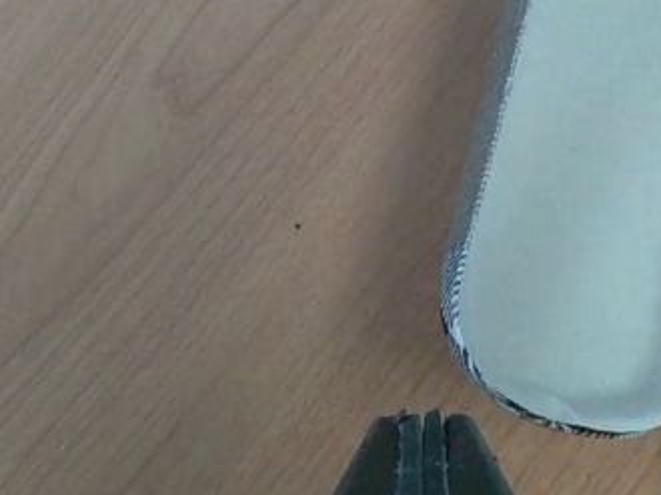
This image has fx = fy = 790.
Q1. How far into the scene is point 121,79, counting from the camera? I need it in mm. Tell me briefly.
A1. The depth of point 121,79 is 254 mm.

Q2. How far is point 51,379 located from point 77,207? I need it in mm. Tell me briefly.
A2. The straight-line distance between point 51,379 and point 77,207 is 51 mm.

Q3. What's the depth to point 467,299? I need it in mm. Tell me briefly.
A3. Measured from the camera, point 467,299 is 153 mm away.

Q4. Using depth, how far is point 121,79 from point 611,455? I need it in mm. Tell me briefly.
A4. The real-world distance between point 121,79 and point 611,455 is approximately 183 mm.

